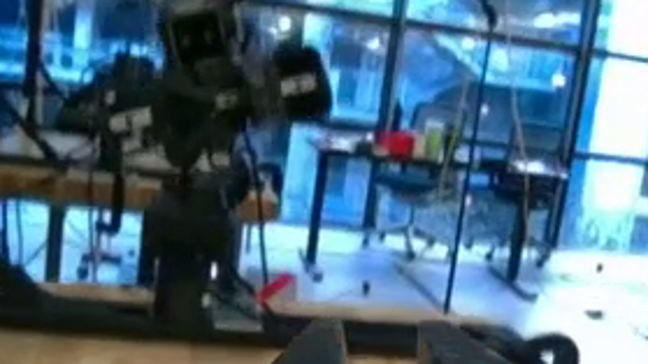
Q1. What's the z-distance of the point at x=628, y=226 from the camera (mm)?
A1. 4997mm

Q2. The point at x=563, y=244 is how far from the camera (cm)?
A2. 494.8cm

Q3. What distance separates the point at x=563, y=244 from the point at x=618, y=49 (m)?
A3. 1.303m

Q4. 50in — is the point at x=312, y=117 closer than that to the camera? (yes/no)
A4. Yes

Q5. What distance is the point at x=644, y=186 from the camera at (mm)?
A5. 4986mm

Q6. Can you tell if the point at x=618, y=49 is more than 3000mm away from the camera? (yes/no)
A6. Yes

